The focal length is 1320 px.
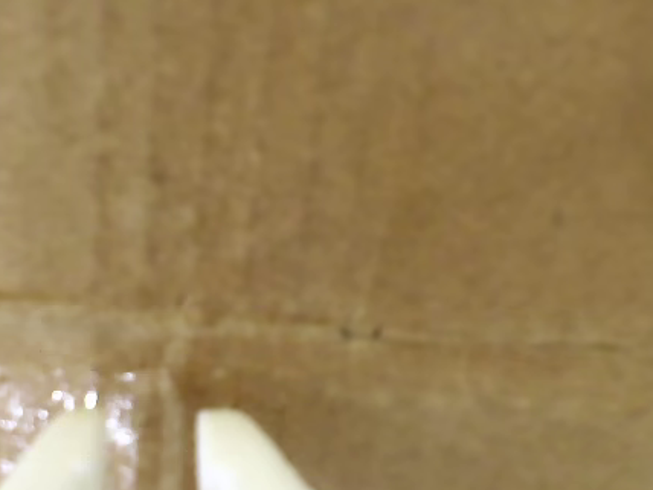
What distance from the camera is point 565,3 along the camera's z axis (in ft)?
0.31

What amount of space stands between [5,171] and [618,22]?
4.6 centimetres

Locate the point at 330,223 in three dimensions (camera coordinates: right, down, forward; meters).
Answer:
(0.000, -0.002, 0.100)

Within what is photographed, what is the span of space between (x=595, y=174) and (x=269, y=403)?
0.03m

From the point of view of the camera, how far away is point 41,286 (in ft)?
0.33

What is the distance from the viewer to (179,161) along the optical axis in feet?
0.32

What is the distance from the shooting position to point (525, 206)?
0.10 meters

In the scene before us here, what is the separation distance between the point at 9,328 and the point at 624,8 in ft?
0.17

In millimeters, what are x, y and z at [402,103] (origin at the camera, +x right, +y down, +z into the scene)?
(6, -11, 97)

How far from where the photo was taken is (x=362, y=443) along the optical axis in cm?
10.7

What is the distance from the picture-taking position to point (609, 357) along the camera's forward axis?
106mm

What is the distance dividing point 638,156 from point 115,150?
39mm

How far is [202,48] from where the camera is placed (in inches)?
3.72

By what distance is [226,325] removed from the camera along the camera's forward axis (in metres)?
0.10

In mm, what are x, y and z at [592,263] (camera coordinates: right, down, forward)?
(21, 1, 103)

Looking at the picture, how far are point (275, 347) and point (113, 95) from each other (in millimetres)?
24

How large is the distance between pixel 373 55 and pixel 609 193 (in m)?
0.02

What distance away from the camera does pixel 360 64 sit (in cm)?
9.6
